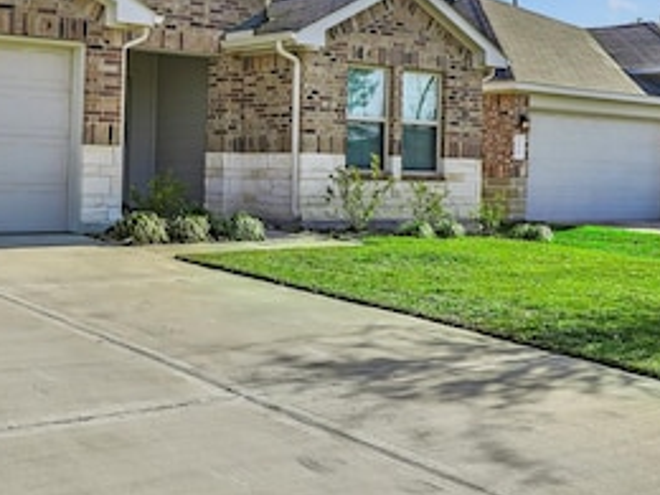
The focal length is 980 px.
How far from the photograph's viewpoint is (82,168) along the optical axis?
12.8m

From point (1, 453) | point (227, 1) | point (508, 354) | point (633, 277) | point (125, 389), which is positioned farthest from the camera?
point (227, 1)

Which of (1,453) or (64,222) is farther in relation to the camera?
(64,222)

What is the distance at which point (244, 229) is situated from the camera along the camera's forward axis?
1347 cm

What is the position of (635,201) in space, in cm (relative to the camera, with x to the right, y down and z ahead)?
(644, -103, 2241)

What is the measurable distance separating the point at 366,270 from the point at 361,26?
6.38 metres

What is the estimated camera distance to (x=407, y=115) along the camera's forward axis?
662 inches

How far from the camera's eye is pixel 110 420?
485cm

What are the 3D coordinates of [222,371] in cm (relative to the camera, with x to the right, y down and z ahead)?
(-66, 75, 597)

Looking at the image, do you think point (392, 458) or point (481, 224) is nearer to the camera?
point (392, 458)

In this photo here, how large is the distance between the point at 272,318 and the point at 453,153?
10.0 m

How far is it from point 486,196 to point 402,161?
3.68m

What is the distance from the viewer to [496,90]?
63.4 ft

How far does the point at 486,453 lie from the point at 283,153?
36.1ft

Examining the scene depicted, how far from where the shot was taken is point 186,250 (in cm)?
1186

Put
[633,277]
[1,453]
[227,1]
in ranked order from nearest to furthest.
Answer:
[1,453], [633,277], [227,1]

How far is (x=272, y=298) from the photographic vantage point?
879 cm

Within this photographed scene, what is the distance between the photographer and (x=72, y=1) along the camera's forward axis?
12.5m

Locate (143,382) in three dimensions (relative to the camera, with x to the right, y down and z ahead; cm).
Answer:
(-107, 77, 559)

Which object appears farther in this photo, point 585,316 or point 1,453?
point 585,316

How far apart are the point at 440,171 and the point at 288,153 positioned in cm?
307

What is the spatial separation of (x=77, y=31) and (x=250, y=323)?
667cm

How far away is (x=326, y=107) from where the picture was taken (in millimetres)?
15581
